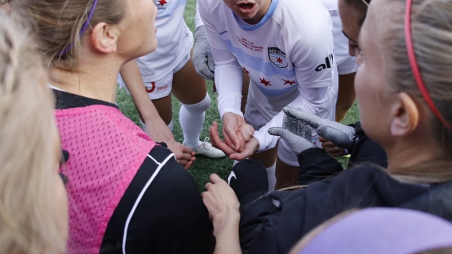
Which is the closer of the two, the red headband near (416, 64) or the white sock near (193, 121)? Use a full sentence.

Comparing the red headband near (416, 64) and the white sock near (193, 121), the smaller distance from the camera belongs to the red headband.

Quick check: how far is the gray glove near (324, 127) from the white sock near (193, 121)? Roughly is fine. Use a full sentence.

Going straight from the gray glove near (324, 127) to the white sock near (193, 121) covers 86 centimetres.

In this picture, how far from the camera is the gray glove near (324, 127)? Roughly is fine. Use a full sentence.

The depth of the gray glove near (324, 127) is 113 centimetres.

